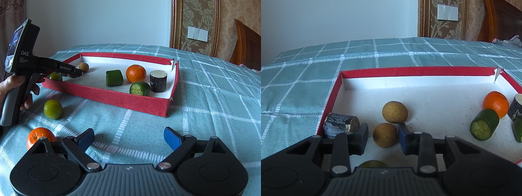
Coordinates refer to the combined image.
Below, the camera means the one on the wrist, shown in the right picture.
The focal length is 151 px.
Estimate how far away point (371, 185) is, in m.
0.05
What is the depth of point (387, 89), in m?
0.25
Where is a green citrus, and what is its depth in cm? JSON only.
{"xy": [373, 163], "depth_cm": 11.0}
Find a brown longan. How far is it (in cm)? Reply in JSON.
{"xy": [385, 134], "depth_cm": 14.4}
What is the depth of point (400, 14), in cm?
73.4
